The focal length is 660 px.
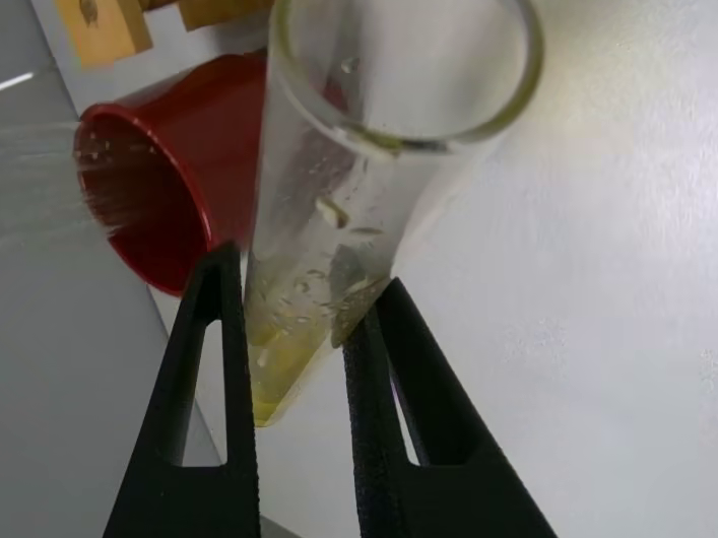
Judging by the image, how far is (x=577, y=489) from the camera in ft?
1.03

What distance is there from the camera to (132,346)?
46.9 centimetres

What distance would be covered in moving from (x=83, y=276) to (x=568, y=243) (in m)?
0.32

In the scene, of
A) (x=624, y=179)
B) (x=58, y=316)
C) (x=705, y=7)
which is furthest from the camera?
(x=58, y=316)

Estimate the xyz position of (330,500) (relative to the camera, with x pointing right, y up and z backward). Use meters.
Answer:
(-0.021, -0.165, -0.465)

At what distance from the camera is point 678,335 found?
0.812 ft

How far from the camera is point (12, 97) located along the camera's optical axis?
37.8 centimetres

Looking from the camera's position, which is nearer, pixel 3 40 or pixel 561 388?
pixel 561 388

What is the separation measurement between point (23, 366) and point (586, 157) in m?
0.36

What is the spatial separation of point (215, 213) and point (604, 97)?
12.8 cm

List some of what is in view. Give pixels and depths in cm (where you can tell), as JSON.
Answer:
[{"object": "dark red opaque cup", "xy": [161, 180]}, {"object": "white bench", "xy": [659, 332], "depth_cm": 25.1}]

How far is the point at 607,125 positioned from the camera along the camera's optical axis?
22.5 cm

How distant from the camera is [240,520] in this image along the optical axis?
0.07 m

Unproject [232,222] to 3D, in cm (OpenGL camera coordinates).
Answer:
(-4.5, 1.6, -22.8)

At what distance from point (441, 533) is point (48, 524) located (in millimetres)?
452

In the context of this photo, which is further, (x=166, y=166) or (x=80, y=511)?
(x=80, y=511)

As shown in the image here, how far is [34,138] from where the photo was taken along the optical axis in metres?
0.39

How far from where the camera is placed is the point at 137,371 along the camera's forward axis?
0.47 m
